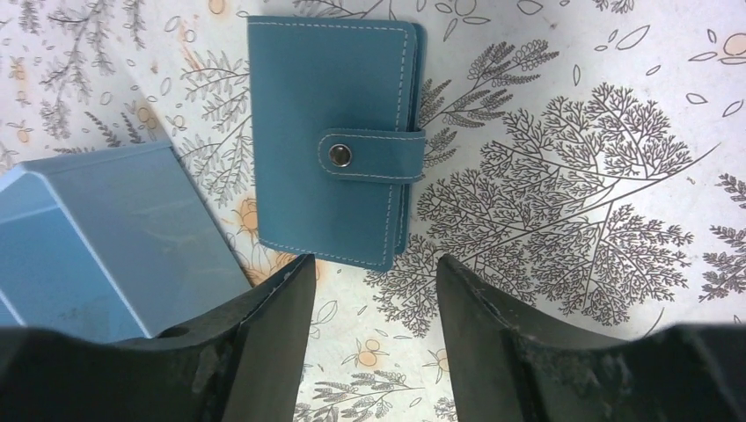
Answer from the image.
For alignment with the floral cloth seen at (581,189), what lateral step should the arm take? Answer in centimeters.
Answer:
8.7cm to the right
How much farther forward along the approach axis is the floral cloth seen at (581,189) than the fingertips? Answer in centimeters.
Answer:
~2.9cm
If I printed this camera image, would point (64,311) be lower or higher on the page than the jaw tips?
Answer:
Lower
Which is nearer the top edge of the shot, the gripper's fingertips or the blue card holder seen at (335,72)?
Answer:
The blue card holder seen at (335,72)
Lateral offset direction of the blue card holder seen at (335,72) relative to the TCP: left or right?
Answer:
Left
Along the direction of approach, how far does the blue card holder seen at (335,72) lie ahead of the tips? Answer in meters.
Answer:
~0.060m
